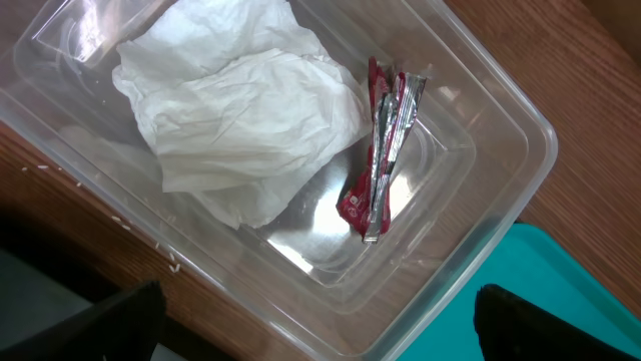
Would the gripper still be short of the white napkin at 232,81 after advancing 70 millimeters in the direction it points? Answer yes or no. Yes.
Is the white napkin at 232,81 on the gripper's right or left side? Easy: left.
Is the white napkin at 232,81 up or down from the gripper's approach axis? It's up in the gripper's frame.
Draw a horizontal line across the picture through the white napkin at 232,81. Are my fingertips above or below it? In the picture, the fingertips are below the white napkin at 232,81.
